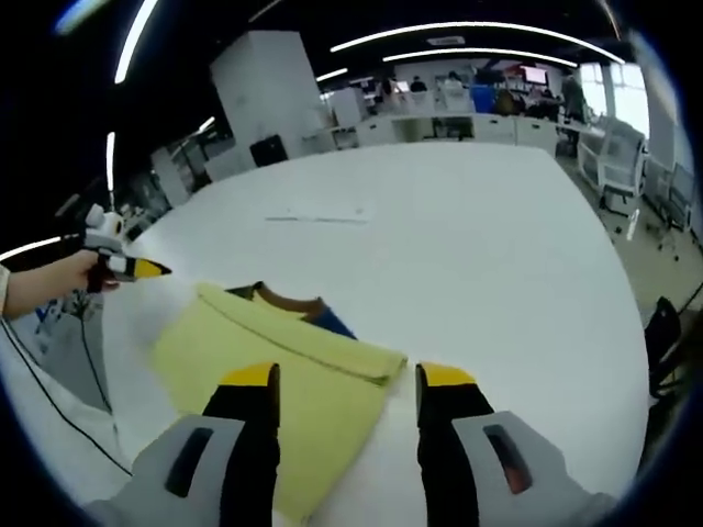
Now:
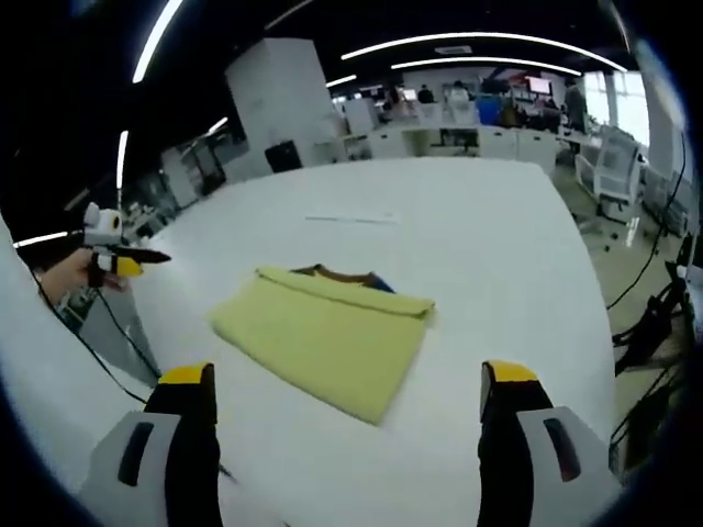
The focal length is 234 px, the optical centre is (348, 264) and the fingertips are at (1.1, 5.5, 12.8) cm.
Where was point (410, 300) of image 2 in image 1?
[366, 352]
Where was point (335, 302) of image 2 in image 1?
[267, 342]
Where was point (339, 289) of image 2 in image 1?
[274, 323]
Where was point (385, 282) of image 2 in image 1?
[334, 314]
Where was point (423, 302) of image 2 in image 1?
[386, 358]
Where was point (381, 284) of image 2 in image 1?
[330, 317]
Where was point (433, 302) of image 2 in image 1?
[403, 358]
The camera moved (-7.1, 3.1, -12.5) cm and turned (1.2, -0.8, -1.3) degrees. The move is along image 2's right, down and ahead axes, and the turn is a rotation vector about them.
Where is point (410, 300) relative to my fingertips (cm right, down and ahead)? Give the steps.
Match in image 1: (366, 352)
Lens distortion: small
Without the rotation = (366, 352) rotated by (-1.2, 0.8, 1.3) degrees = (367, 358)
Shift in y = 358 - 300 = 58 px
Pixels from centre = 358 - 264 = 94 px
Depth = (focal length * move down - pixels from centre * move ahead) / shift = (234 * 3.1 - 94 * (-12.5)) / 58 = (725.4 - (-1175)) / 58 = 1900.4 / 58 = 32.8 cm
Right of the camera: about 9.0 cm
Down from the camera: about 5.2 cm
Offset = (right, down, depth) - fingertips = (9.0, 5.2, 32.8) - (1.1, 5.5, 12.8) = (7.9, -0.3, 20.0) cm
Would closing now pinch that exact spot? no
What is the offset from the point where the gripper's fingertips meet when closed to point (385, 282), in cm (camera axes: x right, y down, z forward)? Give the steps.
Match in image 1: (334, 314)
Lens distortion: small
Without the rotation = (334, 314) rotated by (-1.2, 0.8, 1.3) degrees = (336, 319)
Shift in x = 336 - 385 = -49 px
Pixels from centre = 336 - 348 = -12 px
Depth = (focal length * move right - pixels from centre * move ahead) / shift = (234 * (-7.1) - (-12) * (-12.5)) / (-49) = (-1661.4 - 150) / (-49) = -1811.4 / (-49) = 37.0 cm
Right of the camera = (x - centre x) * depth / focal length = (385 - 348) * 37.0 / 234 = 5.9 cm
Down from the camera = (y - centre y) * depth / focal length = (282 - 264) * 37.0 / 234 = 2.8 cm
Offset = (right, down, depth) - fingertips = (5.9, 2.8, 37.0) - (1.1, 5.5, 12.8) = (4.8, -2.7, 24.2) cm
Would closing now pinch that exact spot? no
